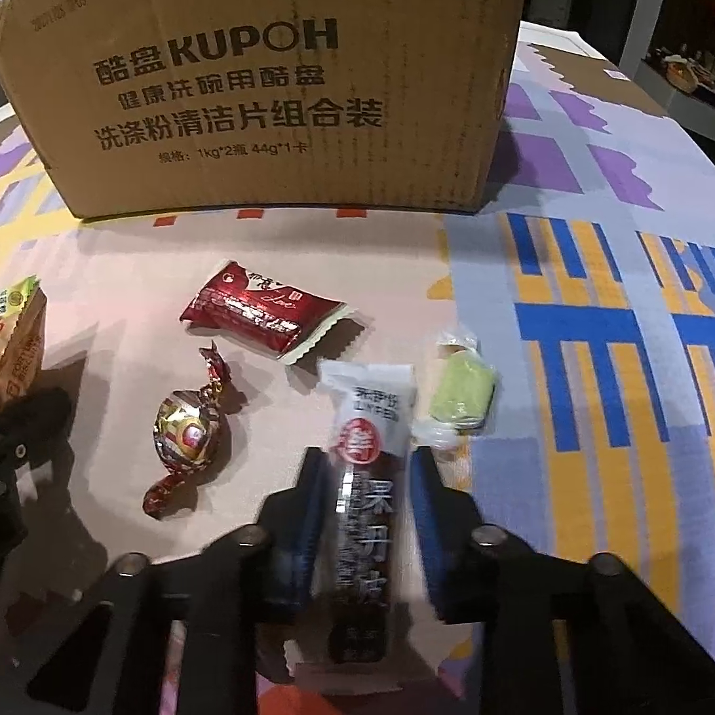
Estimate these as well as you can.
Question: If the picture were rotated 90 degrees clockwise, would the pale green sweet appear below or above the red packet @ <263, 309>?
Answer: below

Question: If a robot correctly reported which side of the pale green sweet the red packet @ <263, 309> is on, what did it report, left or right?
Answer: left

